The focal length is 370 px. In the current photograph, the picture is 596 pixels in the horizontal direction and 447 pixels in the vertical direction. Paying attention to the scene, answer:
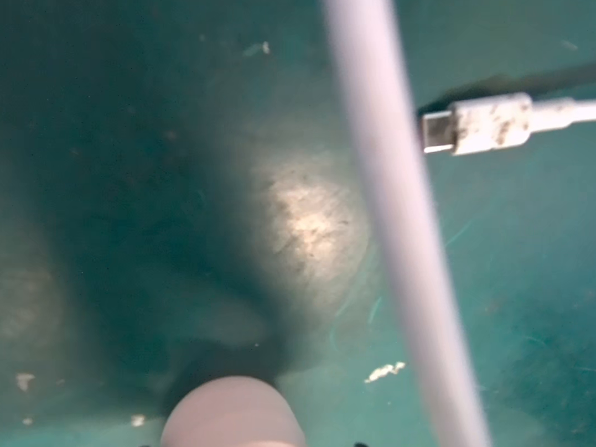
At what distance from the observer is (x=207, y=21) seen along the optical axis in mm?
66

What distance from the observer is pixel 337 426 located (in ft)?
0.418

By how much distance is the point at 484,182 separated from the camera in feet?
0.340

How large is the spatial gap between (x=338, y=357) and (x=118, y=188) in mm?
78

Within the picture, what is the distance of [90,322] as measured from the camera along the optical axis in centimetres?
8.1

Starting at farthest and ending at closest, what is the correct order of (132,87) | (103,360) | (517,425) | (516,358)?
(517,425) → (516,358) → (103,360) → (132,87)

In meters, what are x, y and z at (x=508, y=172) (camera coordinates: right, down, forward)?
(0.053, -0.012, 0.105)

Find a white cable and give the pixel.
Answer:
[377,171]

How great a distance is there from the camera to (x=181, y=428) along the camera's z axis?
3.46 inches

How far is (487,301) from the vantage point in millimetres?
125

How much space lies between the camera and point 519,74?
93mm

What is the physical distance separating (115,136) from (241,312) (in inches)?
1.97

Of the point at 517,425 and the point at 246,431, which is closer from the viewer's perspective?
the point at 246,431

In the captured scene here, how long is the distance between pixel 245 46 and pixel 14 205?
0.172 ft

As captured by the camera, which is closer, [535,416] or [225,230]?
[225,230]

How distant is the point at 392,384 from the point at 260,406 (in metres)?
0.054

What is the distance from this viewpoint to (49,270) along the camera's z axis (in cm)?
7.3

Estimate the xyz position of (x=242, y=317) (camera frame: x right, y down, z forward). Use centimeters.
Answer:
(-1.5, 2.3, 9.5)
